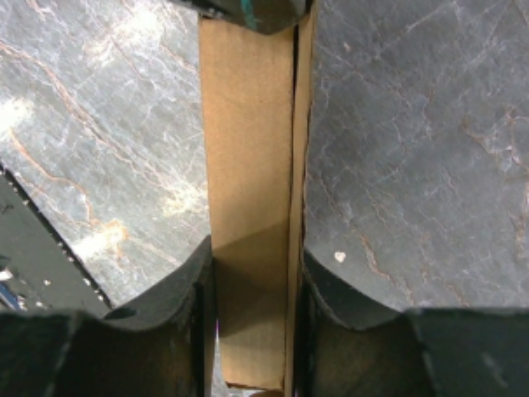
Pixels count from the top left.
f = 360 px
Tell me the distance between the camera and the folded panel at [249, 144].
It's about 9.7 centimetres away.
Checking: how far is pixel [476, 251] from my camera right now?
The camera is 20.0 centimetres from pixel [476, 251].
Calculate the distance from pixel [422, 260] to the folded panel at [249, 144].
Roughly 15.1 centimetres in a straight line.
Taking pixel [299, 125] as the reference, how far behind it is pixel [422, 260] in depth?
Close to 11.2 centimetres.
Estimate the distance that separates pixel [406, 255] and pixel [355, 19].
Just about 12.8 centimetres.
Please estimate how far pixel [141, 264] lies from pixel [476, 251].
They're about 19.8 centimetres apart.
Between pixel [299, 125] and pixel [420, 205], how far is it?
I get 12.6 centimetres.
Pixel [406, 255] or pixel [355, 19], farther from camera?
The farther one is pixel [406, 255].
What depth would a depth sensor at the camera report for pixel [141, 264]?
Its depth is about 22.3 centimetres.
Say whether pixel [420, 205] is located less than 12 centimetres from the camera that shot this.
No.
